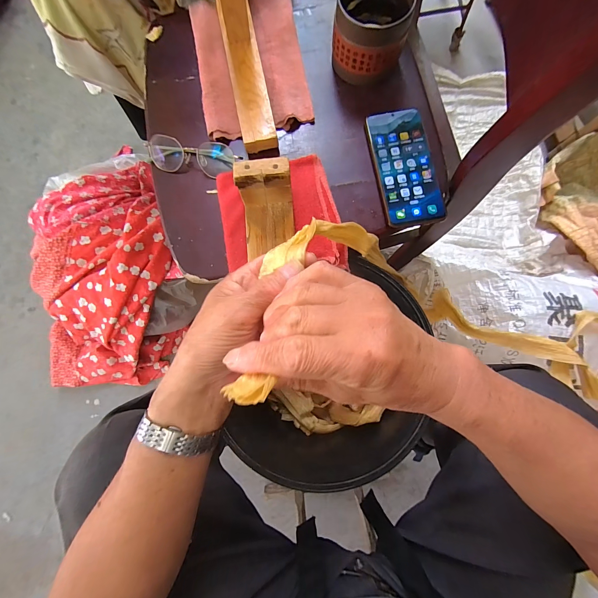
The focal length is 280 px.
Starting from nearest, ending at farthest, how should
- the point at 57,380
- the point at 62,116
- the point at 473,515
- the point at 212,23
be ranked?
the point at 473,515 → the point at 212,23 → the point at 57,380 → the point at 62,116

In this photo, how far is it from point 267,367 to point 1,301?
3.555 ft

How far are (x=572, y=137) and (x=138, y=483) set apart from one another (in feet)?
3.743

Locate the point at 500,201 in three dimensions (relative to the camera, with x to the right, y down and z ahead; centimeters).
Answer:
(56.1, -26.9, 77.6)

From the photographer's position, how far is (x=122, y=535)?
202mm

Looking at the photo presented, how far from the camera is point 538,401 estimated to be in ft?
0.685

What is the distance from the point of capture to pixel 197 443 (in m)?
0.220

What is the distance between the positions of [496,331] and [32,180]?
52.69 inches

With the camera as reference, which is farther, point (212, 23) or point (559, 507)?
point (212, 23)

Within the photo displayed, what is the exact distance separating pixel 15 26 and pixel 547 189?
181.6cm

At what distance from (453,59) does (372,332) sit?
1118 mm

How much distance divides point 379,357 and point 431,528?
335 millimetres

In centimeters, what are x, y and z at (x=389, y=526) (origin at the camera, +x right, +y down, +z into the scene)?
(12.3, 31.0, 38.1)

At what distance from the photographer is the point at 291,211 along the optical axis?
355 mm

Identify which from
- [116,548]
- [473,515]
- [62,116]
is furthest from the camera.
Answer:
[62,116]

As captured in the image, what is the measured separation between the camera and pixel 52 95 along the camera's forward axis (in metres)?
0.946

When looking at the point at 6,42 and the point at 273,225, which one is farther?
the point at 6,42

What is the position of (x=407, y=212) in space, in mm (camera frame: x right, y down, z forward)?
(141, -112, 361)

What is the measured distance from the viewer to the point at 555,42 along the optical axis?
0.223m

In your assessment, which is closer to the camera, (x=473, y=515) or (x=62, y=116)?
(x=473, y=515)

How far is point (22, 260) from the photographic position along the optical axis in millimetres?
870

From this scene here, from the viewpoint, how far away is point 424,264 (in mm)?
529

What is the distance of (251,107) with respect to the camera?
0.377m
